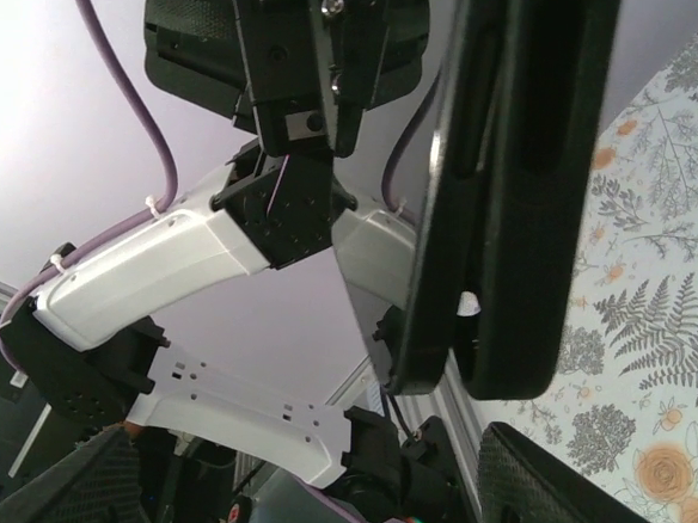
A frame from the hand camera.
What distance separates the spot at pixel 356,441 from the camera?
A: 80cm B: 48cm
B
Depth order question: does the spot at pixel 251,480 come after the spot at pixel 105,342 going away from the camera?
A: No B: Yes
B
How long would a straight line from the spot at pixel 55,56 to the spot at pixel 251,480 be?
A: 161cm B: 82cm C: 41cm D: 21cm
B
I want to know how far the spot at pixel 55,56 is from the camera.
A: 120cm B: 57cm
B
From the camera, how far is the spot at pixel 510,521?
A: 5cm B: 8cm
B
